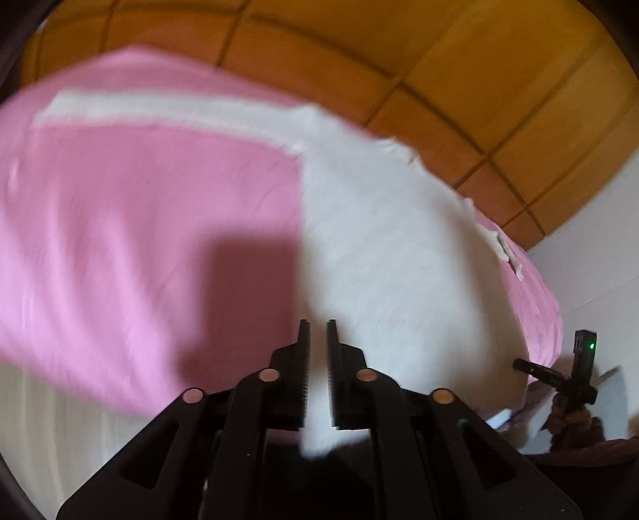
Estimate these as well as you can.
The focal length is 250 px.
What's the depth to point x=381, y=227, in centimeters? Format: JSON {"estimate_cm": 29.0}
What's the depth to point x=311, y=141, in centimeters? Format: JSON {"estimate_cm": 33.0}
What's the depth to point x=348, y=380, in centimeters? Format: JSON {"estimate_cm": 8.4}
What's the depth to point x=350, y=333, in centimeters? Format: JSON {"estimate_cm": 19.7}
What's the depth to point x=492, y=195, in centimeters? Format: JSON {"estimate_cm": 71.1}
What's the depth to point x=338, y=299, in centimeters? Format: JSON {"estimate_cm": 20.9}
